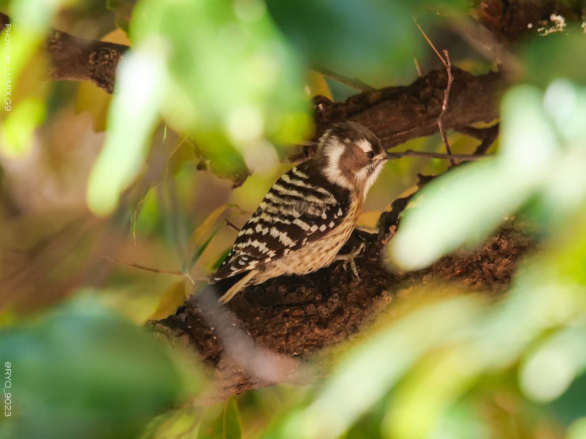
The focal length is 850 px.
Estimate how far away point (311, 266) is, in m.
0.457
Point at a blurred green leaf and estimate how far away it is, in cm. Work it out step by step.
Pixel: (481, 185)
Edges: (403, 264), (548, 119)
Size in pixels = sqrt((548 - 403)^2 + (264 - 119)^2) = 205 px
Real size: about 6.7 cm
Distance from the camera = focal length * real size / size in pixels = 850 * 6.7 / 205 = 27.8 cm
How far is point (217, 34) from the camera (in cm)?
26.0
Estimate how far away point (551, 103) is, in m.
0.280
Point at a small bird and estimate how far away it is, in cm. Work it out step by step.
Pixel: (306, 213)
Edges: (220, 302), (376, 137)
Size in pixels = sqrt((376 - 220)^2 + (302 - 137)^2) = 227 px
Real size: about 12.3 cm
Distance from the camera = focal length * real size / size in pixels = 850 * 12.3 / 227 = 46.1 cm
